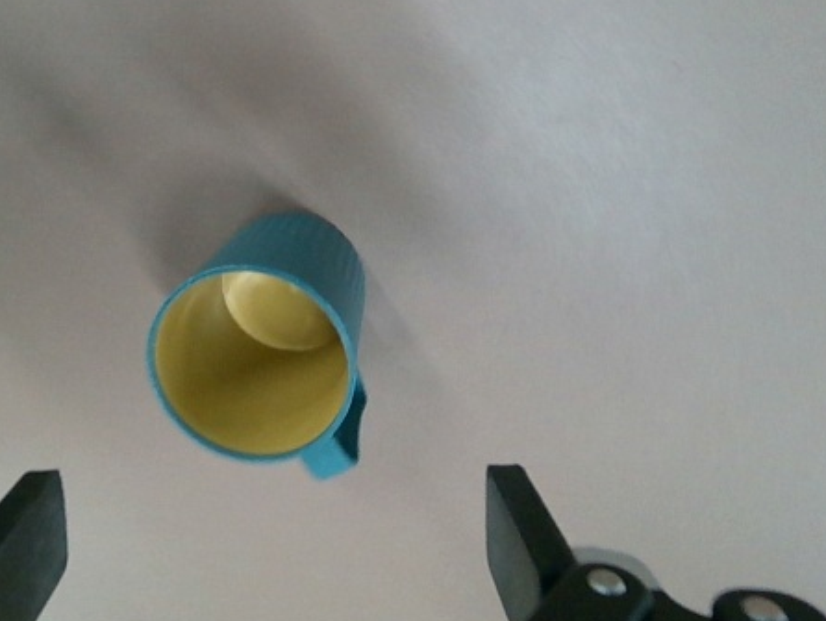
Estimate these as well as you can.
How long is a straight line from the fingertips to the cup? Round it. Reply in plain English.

About 19 centimeters.

